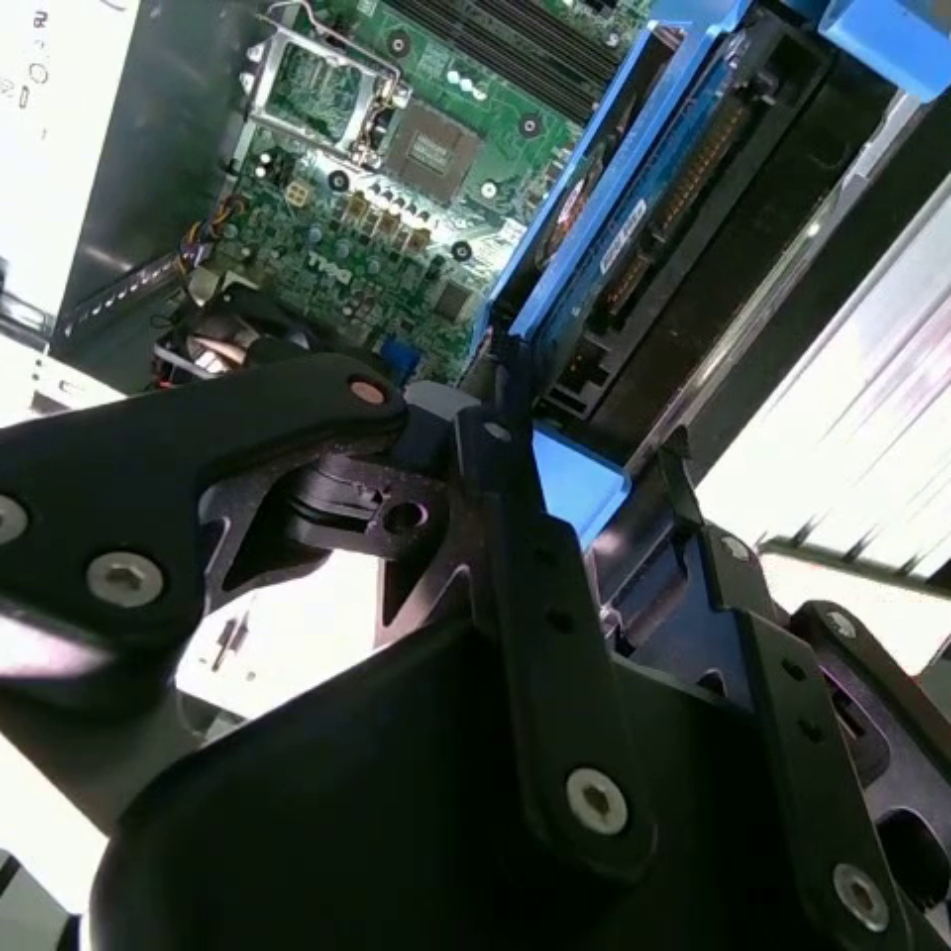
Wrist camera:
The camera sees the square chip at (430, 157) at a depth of 408 millimetres.
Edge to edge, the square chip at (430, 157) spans 41 millimetres.
